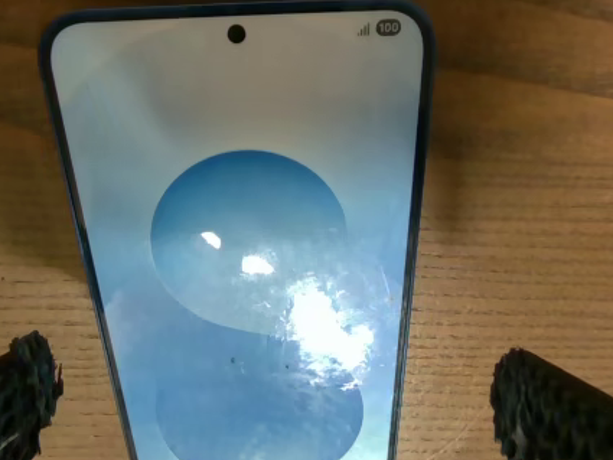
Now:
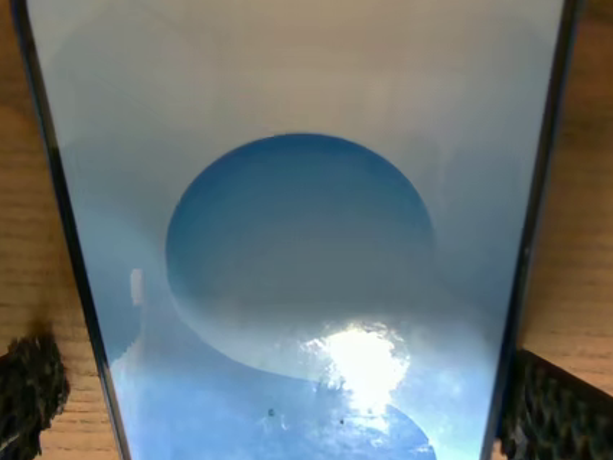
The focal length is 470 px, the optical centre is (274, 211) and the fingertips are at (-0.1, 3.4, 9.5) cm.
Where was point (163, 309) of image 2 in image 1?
[150, 279]
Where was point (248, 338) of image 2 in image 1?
[215, 301]
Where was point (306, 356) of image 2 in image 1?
[258, 315]
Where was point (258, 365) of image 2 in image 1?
[223, 323]
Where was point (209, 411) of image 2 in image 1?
[186, 359]
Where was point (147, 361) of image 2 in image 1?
[137, 320]
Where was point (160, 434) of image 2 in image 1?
[149, 380]
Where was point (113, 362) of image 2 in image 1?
[111, 323]
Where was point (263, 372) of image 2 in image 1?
[226, 328]
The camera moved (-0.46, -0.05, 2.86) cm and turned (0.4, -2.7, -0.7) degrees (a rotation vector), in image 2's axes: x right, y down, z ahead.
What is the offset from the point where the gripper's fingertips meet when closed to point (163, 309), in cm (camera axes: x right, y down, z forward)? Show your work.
Same point in image 1: (150, 279)
Lens distortion: small
With the camera's turn undone = (150, 279) rotated by (-0.4, 2.7, 0.7) degrees = (172, 280)
Parallax in y = 280 - 309 = -29 px
Pixels from centre = 280 - 211 = 69 px
Depth = (focal length * move down - pixels from centre * move ahead) / parallax = (470 * (-0.05) - 69 * 2.86) / (-29) = (-23.5 - 197.34) / (-29) = -220.84 / (-29) = 7.6 cm
Right of the camera = (x - centre x) * depth / focal length = (163 - 274) * 7.6 / 470 = -1.8 cm
Down from the camera = (y - centre y) * depth / focal length = (309 - 211) * 7.6 / 470 = 1.6 cm
Offset = (right, down, depth) - fingertips = (-1.8, 1.6, 7.6) - (-0.1, 3.4, 9.5) = (-1.7, -1.8, -1.9) cm
Between the fingers? no
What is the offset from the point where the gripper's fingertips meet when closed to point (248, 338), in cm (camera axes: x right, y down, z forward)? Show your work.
Same point in image 1: (215, 301)
Lens distortion: small
With the camera's turn undone = (215, 301) rotated by (-0.4, 2.7, 0.7) degrees = (236, 303)
Parallax in y = 303 - 338 = -35 px
Pixels from centre = 303 - 211 = 92 px
Depth = (focal length * move down - pixels from centre * move ahead) / parallax = (470 * (-0.05) - 92 * 2.86) / (-35) = (-23.5 - 263.12) / (-35) = -286.62 / (-35) = 8.2 cm
Right of the camera = (x - centre x) * depth / focal length = (248 - 274) * 8.2 / 470 = -0.5 cm
Down from the camera = (y - centre y) * depth / focal length = (338 - 211) * 8.2 / 470 = 2.2 cm
Offset = (right, down, depth) - fingertips = (-0.5, 2.2, 8.2) - (-0.1, 3.4, 9.5) = (-0.4, -1.2, -1.3) cm
Between the fingers? maybe
